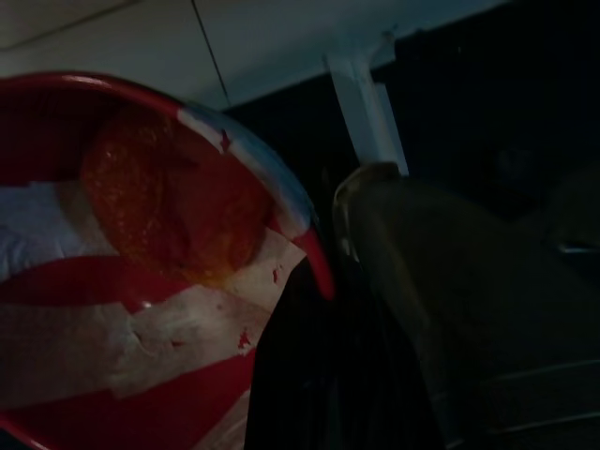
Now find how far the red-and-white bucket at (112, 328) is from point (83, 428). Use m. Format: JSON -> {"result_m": 0.034}
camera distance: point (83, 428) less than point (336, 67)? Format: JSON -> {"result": true}
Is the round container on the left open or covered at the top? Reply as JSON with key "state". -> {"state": "open"}
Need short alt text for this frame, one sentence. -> Dim view down into a round red container with whitish strips and an orange-red lump inside, beside dark gripper-like parts.
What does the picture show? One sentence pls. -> A dark, blurry close-up of a red tub patched with pale strips and holding an orange-red object, with dark equipment on the right and pale tile-like panels at the top.
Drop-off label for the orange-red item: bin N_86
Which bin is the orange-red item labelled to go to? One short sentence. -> It goes to bin N_86.
